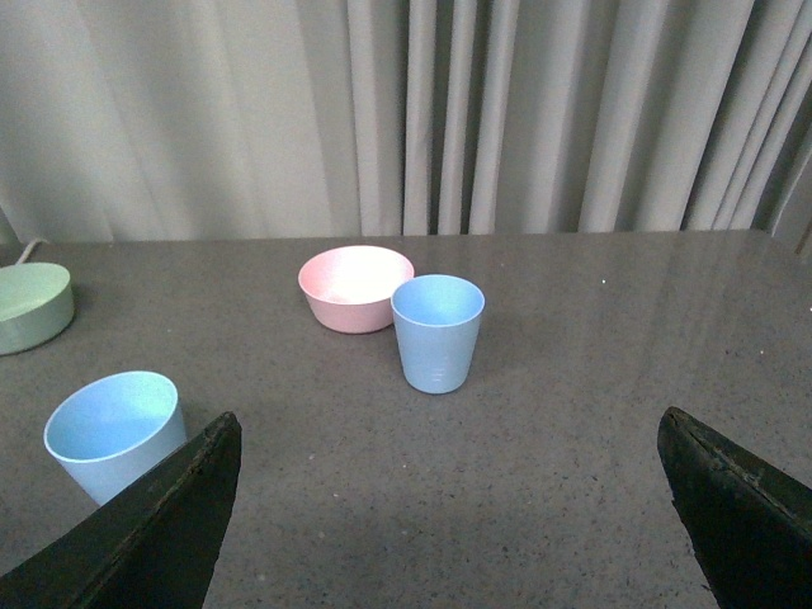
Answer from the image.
> Verify: width of the cup at x=435, y=307 > 10 cm? Write 1 for yes and 0 for no.
0
> Which one is closer to the lens, the cup at x=435, y=307 or the pink bowl at x=348, y=284, in this image?
cup
> how long is the cup at x=435, y=307 actually, not in the image
[centimetres] Just the number.
10.5
> What's the range from the camera to the green bowl at x=34, y=288 in centimetres? Just the number.
55.6
> Say how far the cup at x=435, y=307 is from the pink bowl at x=348, y=284. [centimetres] Just the number.
15.4
